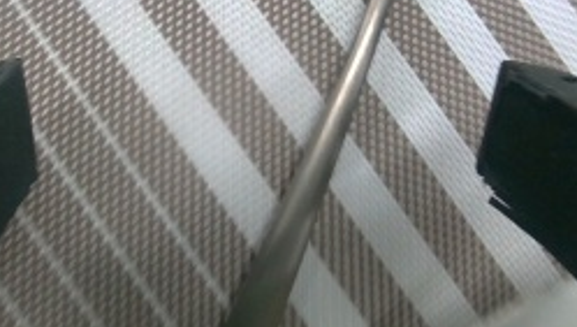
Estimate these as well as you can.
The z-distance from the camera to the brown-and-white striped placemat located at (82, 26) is 10.4 cm.
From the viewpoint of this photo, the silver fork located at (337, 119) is 11.5 cm away.
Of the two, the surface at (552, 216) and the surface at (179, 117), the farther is the surface at (179, 117).
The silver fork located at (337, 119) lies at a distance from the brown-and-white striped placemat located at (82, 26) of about 6.0 cm.
